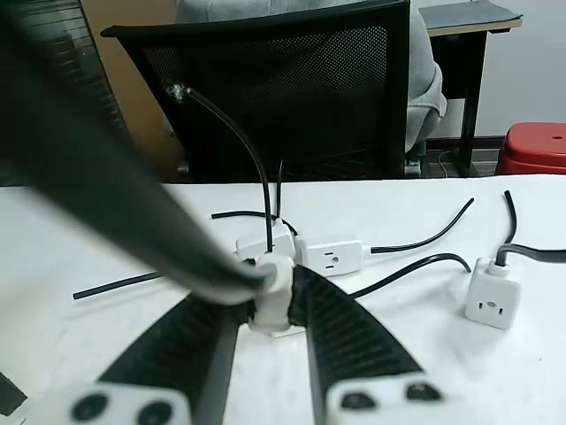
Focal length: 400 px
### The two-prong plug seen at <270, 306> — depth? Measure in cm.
It's 12.3 cm away.

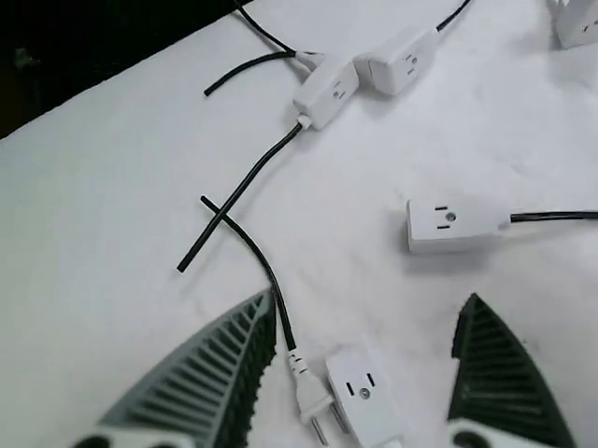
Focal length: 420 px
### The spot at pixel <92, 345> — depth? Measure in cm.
It's 26.1 cm away.

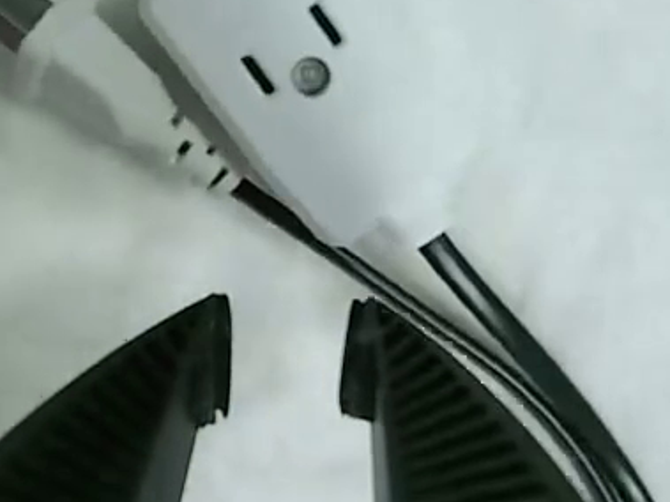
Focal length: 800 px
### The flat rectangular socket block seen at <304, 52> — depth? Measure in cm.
It's 13.3 cm away.

